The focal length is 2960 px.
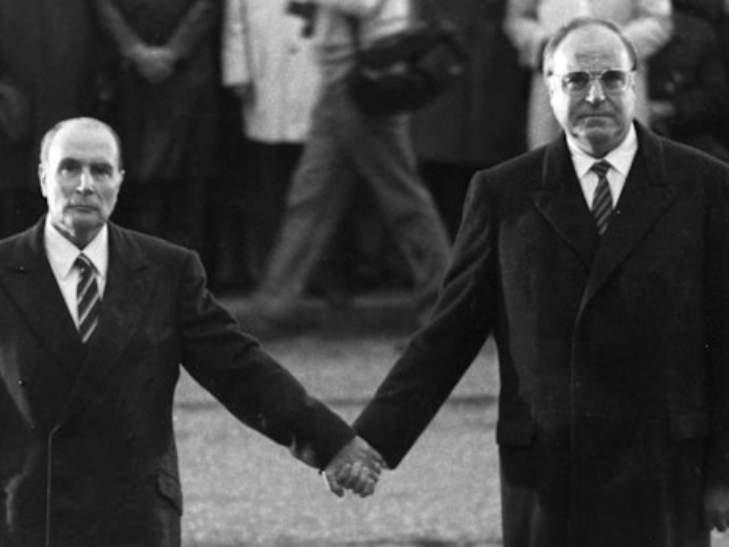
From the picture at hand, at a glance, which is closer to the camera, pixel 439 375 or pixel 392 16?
pixel 439 375

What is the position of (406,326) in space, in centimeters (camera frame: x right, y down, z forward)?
(19, 24, 1328)

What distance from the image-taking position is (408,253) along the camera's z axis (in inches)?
507

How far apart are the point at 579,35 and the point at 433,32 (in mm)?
5613

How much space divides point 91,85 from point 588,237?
6.81m

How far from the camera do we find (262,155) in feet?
44.6

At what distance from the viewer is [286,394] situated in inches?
281

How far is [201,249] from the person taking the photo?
1368 centimetres

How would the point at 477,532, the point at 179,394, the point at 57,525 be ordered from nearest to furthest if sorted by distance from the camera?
the point at 57,525 < the point at 477,532 < the point at 179,394

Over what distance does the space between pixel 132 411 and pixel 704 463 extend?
1.35 meters

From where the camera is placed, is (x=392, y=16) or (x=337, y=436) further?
(x=392, y=16)

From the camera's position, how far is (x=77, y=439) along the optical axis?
6.84 metres

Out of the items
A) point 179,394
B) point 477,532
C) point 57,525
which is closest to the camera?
point 57,525

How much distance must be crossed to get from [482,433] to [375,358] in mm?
1576

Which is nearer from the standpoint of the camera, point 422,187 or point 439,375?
point 439,375

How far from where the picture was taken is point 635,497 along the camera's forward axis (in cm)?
697

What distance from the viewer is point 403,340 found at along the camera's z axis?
42.5ft

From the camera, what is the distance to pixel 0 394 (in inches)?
270

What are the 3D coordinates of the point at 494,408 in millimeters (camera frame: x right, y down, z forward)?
(505, 524, 11508)

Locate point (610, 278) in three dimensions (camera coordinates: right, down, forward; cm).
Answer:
(57, 1, 692)

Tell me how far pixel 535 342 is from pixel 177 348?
84 cm

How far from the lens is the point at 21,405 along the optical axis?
683cm

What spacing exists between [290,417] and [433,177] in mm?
6925
